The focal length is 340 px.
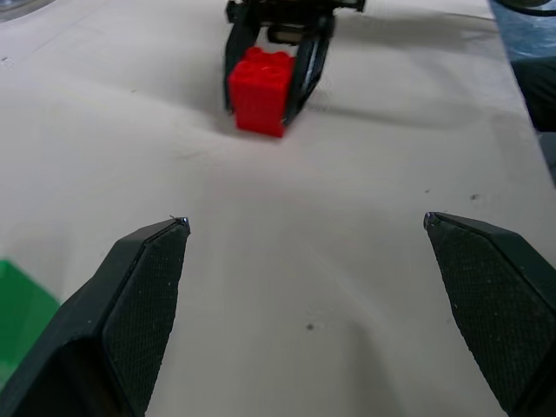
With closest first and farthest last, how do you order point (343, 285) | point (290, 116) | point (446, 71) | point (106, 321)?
point (106, 321) < point (343, 285) < point (290, 116) < point (446, 71)

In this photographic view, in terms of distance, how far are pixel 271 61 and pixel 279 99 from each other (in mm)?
27

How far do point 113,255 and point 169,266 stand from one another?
0.02 metres

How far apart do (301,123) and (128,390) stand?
0.624ft

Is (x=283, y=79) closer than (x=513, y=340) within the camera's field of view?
No

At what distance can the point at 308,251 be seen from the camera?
0.524 ft

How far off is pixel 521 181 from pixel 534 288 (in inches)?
6.59

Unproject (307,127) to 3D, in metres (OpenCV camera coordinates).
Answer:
(0.019, -0.053, 0.222)

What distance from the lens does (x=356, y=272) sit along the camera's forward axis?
152 millimetres

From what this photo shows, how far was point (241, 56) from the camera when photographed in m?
0.22

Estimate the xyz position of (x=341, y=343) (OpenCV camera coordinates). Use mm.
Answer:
(25, 52, 133)

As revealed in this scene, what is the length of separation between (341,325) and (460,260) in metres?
0.07

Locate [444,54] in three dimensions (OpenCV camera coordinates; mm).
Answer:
(142, -133, 289)

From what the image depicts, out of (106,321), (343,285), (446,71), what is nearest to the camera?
(106,321)

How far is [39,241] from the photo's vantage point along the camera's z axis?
0.17 meters

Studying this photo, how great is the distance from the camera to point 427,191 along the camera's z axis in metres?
0.19

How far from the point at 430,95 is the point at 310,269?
0.583 ft

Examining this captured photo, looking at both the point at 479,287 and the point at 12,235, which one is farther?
the point at 12,235

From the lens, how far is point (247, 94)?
19.4 centimetres

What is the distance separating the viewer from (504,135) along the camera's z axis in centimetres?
22.4

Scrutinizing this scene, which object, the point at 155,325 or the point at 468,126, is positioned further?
the point at 468,126

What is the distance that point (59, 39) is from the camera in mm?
321

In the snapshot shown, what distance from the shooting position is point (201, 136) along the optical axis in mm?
218
